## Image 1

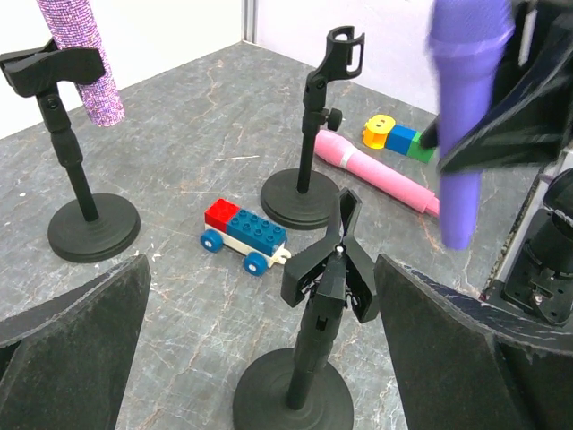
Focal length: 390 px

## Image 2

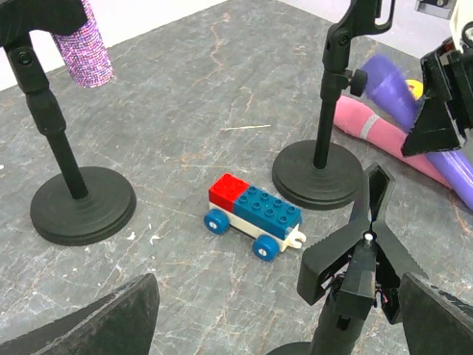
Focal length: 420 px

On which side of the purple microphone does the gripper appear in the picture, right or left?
right
